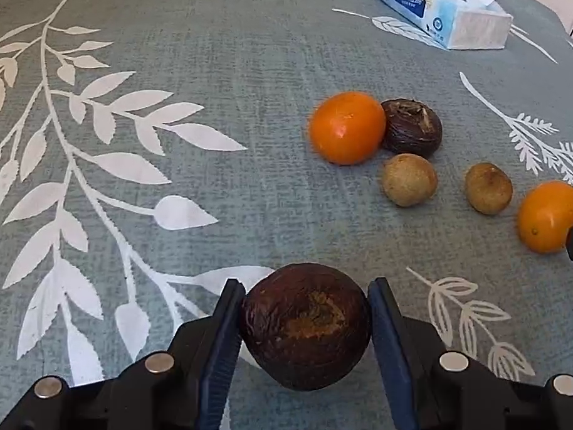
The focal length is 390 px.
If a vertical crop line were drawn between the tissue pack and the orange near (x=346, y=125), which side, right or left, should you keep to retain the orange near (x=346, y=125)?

left

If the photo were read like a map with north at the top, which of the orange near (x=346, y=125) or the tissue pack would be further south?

the orange

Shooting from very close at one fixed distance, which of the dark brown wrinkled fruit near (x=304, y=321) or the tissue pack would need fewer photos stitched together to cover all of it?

the dark brown wrinkled fruit

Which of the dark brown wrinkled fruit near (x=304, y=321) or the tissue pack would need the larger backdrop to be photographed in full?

the tissue pack

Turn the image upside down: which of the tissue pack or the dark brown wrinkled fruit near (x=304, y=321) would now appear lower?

the tissue pack

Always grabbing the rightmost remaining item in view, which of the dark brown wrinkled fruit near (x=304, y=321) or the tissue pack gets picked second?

the dark brown wrinkled fruit

